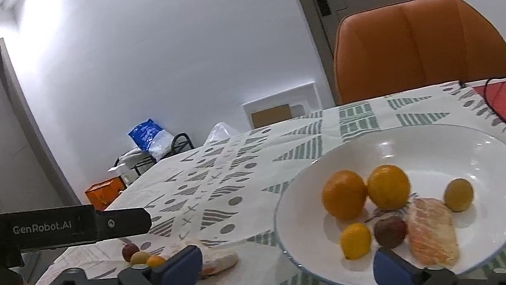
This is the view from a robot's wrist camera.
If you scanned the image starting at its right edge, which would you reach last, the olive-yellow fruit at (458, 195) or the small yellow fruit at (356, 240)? The small yellow fruit.
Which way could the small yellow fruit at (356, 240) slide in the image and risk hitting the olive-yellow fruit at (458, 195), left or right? Right.
